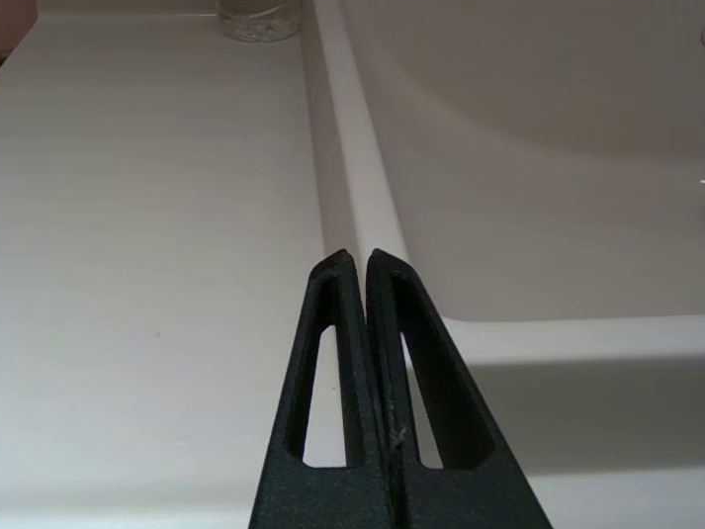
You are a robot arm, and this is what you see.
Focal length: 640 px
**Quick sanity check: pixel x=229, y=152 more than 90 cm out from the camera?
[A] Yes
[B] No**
B

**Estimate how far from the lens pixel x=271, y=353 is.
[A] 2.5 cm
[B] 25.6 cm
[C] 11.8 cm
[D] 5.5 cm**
B

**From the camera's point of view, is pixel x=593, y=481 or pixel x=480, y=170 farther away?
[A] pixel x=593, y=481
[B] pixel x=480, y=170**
B

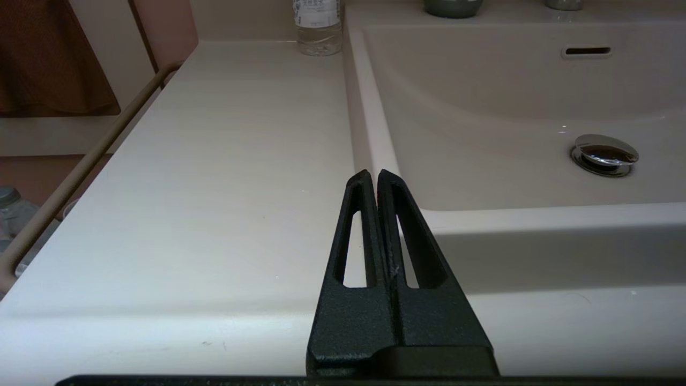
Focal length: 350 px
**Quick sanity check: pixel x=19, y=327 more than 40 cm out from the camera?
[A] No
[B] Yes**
A

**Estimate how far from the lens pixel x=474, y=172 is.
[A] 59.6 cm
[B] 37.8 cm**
B

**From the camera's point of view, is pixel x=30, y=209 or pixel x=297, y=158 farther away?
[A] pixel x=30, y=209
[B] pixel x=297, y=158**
A

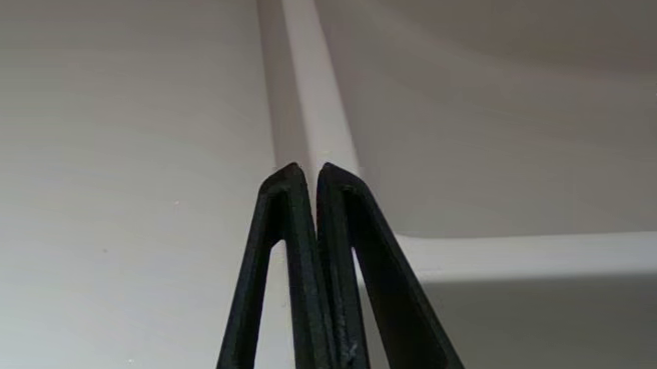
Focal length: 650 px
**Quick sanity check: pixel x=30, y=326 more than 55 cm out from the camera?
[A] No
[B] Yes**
A

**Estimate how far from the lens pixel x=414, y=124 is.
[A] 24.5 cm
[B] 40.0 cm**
B

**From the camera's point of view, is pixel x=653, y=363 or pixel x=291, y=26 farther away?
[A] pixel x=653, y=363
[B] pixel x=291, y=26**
B

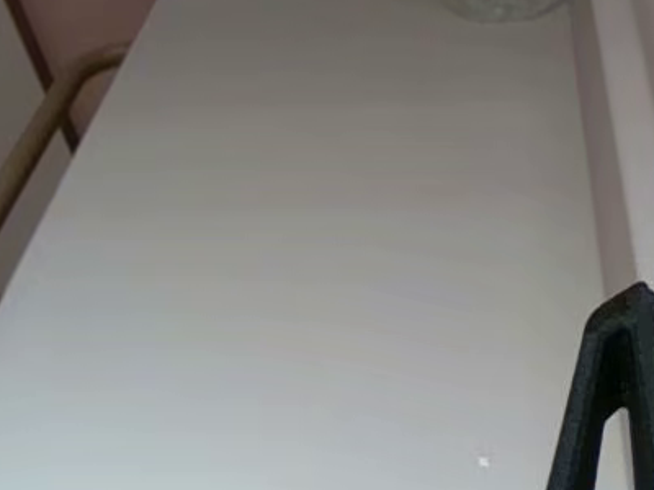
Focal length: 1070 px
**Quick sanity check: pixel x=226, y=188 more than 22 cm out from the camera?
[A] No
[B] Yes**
B

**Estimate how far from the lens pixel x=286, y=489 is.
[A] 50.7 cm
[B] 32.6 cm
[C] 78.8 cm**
B

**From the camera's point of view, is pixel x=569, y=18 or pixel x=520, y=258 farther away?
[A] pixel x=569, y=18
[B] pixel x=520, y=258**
A

